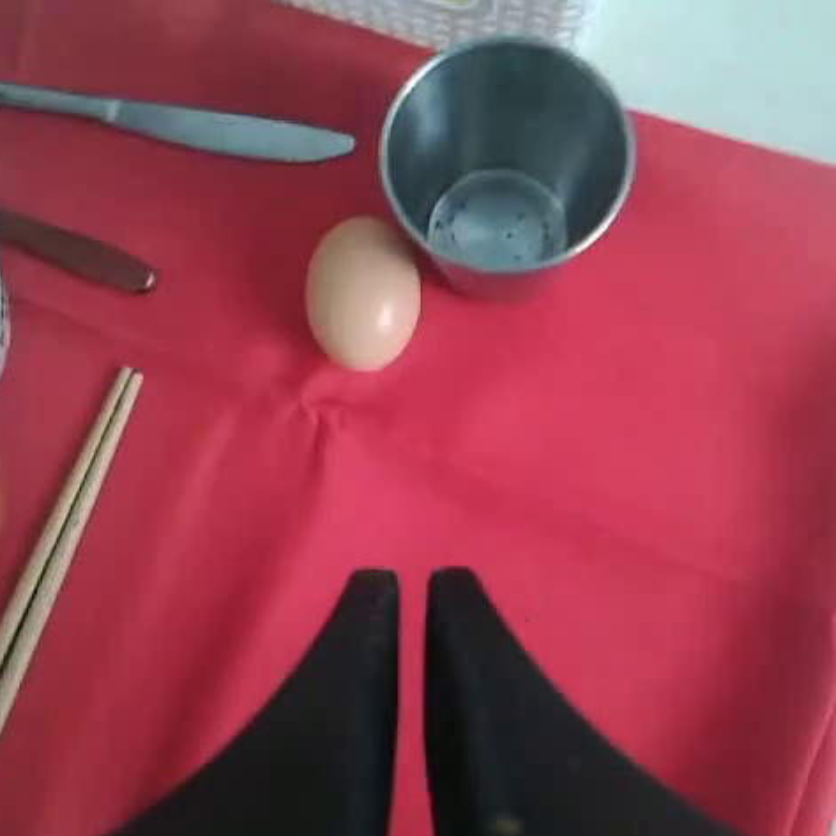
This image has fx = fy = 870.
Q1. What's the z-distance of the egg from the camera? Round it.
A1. 0.31 m

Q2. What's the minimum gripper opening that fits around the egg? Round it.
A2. 0.04 m

